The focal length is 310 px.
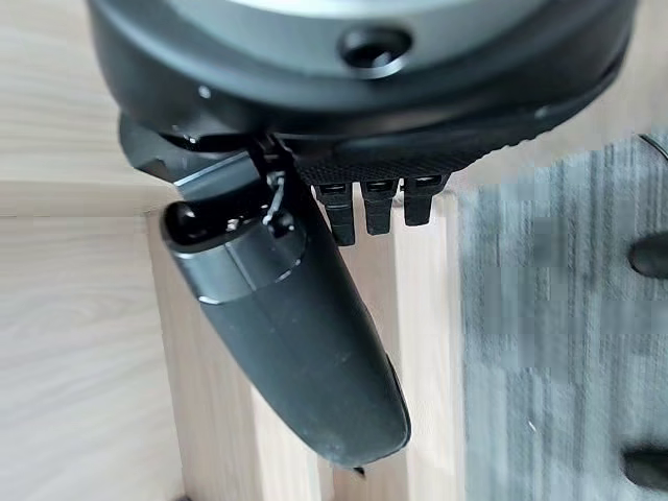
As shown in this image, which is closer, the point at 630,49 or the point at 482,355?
the point at 630,49

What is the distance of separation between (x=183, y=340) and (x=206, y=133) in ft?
1.659

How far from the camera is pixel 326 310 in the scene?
0.219ft

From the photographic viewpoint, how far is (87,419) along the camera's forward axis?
44.4 centimetres

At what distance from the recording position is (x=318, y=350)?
0.224 ft

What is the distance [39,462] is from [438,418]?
66.2cm

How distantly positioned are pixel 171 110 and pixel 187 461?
2.129ft

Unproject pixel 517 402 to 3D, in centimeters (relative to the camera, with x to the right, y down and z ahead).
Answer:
(37.1, 28.6, 63.4)

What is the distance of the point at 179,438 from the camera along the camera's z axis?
0.544m

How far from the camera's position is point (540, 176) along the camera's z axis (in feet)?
1.862

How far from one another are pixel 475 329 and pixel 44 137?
71.0cm

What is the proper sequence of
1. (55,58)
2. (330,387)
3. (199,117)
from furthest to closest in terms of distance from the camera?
(55,58) → (330,387) → (199,117)

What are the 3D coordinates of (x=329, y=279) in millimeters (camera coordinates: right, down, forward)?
(-1, 4, 67)

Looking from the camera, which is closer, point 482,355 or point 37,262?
point 37,262

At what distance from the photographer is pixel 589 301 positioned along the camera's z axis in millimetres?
543

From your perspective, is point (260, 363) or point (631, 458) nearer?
point (260, 363)

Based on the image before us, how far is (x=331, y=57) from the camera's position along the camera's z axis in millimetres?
43

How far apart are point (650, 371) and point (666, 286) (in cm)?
13.9

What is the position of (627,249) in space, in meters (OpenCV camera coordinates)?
(0.475, -0.015, 0.505)

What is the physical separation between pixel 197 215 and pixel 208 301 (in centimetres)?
1.8

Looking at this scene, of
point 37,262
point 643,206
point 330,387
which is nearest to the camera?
point 330,387

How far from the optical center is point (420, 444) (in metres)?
0.702

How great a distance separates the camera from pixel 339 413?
77 millimetres
